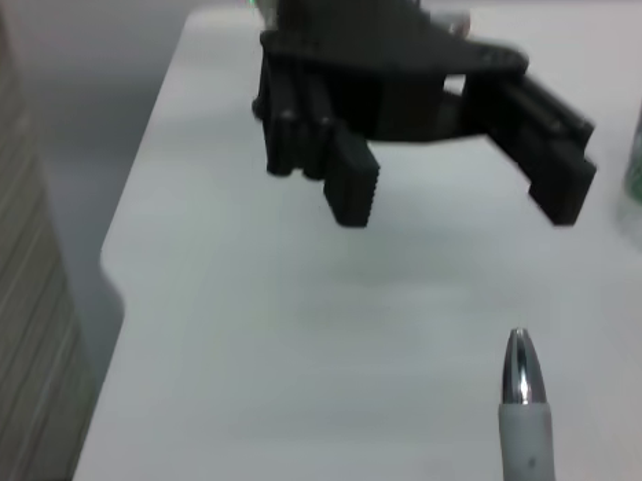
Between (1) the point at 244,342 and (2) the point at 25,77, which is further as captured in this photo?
(2) the point at 25,77

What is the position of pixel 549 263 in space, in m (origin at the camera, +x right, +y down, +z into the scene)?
(0.123, 0.012, 0.447)

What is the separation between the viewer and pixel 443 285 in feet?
1.424

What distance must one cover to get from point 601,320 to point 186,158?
11.11 inches

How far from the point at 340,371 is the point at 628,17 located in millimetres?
516

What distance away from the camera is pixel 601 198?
0.501m

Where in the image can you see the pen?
(527, 470)

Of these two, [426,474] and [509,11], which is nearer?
[426,474]

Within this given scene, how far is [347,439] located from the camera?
0.347 m

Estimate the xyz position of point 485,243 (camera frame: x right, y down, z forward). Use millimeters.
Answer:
(92, 2, 464)

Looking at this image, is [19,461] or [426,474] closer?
[426,474]

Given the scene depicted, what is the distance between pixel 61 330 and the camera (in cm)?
168.2

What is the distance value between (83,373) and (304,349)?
1275mm

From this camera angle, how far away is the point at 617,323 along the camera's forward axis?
0.406 metres

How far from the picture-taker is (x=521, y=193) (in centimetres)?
50.8

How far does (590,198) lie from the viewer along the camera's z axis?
0.501 meters

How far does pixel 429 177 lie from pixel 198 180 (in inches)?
5.72

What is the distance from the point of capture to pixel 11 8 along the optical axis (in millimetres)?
805
